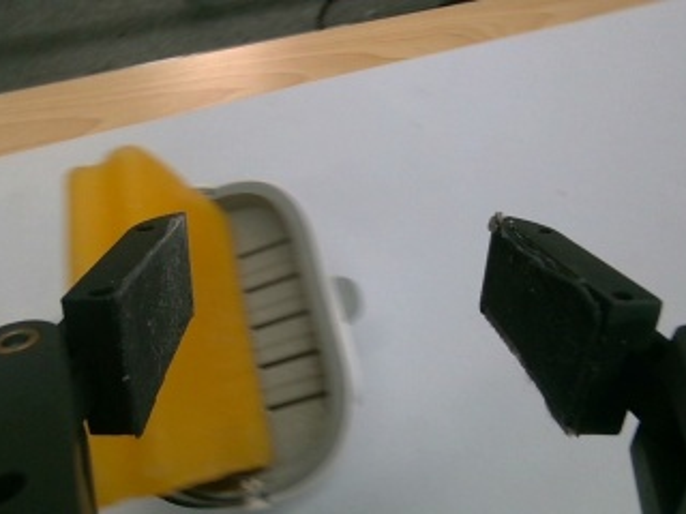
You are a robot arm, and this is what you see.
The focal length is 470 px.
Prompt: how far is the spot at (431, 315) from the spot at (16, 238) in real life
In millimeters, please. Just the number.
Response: 217

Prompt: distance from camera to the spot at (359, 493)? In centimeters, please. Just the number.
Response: 20.7

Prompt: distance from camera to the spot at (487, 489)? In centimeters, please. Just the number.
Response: 21.8

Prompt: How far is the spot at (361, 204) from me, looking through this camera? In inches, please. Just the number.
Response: 10.6

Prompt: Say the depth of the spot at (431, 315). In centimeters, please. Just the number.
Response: 24.9

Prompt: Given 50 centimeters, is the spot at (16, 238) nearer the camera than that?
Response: yep

